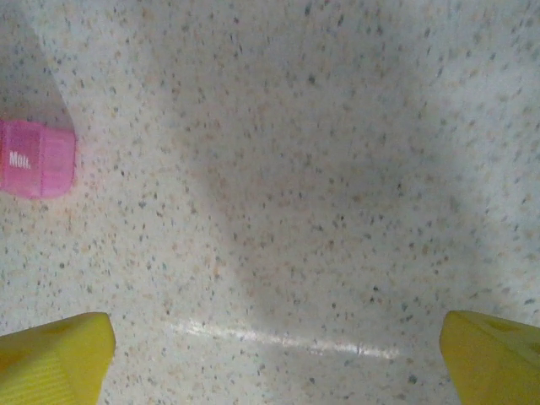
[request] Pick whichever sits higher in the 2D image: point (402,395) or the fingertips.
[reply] The fingertips are higher in the 2D image.
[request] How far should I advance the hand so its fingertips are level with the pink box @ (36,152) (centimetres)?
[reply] Roughly 9.3 cm ahead of the tips.
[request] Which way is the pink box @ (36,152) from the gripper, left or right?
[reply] Pretty sure it's left.
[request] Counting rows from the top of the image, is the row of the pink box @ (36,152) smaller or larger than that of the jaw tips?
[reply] The row number is smaller for the pink box @ (36,152).
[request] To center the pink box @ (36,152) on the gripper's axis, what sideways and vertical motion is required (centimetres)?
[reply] It's 12.2 cm left and 2.3 cm up.
